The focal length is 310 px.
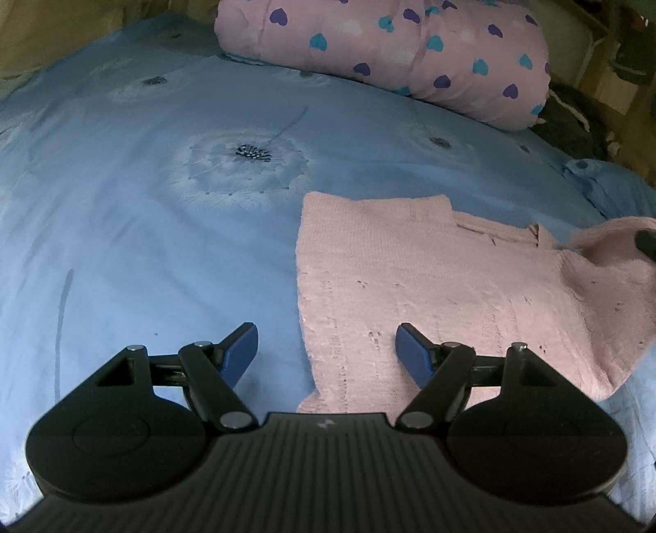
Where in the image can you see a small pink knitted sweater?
[430, 287]

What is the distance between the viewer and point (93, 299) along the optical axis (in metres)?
0.18

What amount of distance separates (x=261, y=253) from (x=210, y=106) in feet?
1.07

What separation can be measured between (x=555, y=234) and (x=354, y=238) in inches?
13.79

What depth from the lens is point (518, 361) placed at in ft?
0.27

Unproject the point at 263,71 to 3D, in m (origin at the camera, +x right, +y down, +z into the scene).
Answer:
(-0.150, -0.422, 0.588)

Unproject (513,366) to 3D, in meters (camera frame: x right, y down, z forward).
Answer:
(0.057, 0.033, 0.078)

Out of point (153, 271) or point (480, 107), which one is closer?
point (153, 271)

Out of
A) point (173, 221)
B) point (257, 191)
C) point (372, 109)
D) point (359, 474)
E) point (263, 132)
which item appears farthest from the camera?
point (372, 109)

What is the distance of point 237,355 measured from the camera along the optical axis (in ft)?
0.37

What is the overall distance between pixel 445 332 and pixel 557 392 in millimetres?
135

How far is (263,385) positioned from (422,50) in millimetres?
694

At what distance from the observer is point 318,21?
20.15 inches

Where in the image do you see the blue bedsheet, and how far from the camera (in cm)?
(143, 230), 23.6 cm

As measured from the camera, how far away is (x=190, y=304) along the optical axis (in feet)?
0.67

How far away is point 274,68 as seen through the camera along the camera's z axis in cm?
61.7

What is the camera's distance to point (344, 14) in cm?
50.1

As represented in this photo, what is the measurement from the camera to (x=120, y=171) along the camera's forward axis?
0.28 meters

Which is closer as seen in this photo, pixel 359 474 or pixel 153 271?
pixel 359 474
